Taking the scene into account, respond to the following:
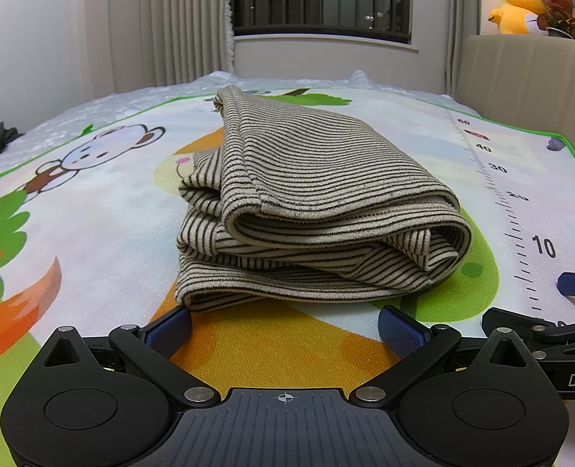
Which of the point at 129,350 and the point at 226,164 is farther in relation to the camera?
the point at 226,164

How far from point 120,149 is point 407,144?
42.7 centimetres

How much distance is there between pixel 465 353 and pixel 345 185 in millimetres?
98

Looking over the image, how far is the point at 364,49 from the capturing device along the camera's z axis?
168.1cm

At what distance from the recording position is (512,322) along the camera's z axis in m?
0.111

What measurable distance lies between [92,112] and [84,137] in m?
0.486

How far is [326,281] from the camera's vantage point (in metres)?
0.154

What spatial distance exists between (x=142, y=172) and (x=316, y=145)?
226 millimetres

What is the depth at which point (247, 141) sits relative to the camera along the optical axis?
148 mm

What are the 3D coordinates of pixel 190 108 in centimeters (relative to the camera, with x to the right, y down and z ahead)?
(-21.9, -28.5, 59.2)

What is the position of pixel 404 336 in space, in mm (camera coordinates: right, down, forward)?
(47, 41, 105)

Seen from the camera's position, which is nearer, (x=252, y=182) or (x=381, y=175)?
(x=252, y=182)

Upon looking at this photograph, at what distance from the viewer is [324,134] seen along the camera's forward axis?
0.190 metres

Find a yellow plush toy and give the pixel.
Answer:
[516,6]

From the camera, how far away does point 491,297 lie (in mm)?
156

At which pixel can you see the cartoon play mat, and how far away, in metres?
(89,224), 0.220 metres

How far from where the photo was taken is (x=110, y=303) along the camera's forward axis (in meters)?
0.150

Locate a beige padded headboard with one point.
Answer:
[528, 77]

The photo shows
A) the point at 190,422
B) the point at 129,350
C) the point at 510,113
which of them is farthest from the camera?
the point at 510,113

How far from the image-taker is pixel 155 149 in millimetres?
364
